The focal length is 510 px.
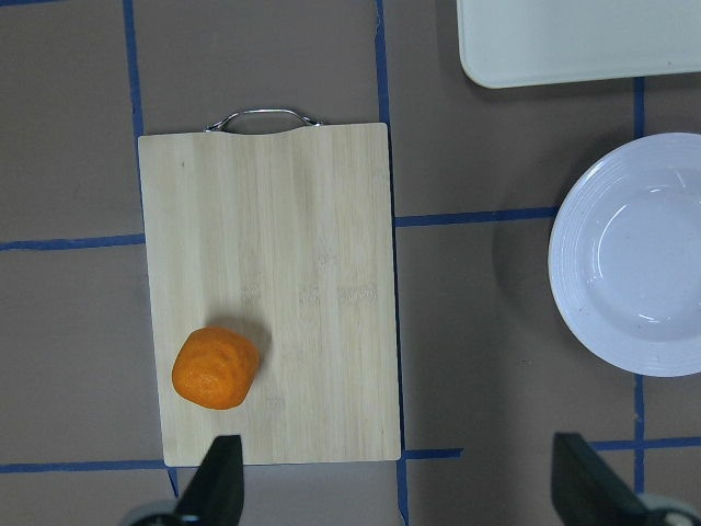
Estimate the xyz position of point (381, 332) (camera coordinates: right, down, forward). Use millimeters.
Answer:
(28, 67, 501)

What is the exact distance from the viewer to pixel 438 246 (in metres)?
0.502

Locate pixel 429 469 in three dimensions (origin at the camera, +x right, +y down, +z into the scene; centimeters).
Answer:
(7.9, 21.1, 52.4)

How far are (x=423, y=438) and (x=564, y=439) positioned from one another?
405 mm

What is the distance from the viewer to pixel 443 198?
498mm

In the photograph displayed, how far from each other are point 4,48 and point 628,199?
2.044ft

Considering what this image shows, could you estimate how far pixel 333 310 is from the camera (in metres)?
0.500

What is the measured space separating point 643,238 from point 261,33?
41.9 centimetres

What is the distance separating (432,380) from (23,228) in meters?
0.443

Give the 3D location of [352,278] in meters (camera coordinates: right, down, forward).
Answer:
(-0.001, 0.014, 0.497)

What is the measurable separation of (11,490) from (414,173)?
21.41 inches

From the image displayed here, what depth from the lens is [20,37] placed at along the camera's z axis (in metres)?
0.497

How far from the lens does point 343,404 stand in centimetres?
50.8

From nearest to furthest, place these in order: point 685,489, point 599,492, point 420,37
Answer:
point 599,492
point 420,37
point 685,489

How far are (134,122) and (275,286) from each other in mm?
214

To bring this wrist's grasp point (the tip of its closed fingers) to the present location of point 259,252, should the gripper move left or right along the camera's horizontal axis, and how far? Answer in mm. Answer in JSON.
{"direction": "left", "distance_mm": 105}

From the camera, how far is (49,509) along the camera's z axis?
54.4cm

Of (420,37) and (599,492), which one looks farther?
(420,37)

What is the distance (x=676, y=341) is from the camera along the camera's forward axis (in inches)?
19.05

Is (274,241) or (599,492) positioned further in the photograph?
(274,241)

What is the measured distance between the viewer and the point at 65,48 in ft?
1.630

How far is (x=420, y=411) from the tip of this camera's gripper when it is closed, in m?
0.374

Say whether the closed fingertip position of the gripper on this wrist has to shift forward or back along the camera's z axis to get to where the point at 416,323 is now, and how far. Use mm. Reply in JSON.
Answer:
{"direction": "forward", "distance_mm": 350}

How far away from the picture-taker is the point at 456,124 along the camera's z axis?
491 millimetres

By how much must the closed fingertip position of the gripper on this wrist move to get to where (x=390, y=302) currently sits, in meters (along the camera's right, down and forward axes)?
(0.024, -0.020, 0.338)

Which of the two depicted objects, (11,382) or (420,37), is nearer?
(420,37)

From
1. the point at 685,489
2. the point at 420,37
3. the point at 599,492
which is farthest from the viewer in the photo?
the point at 685,489
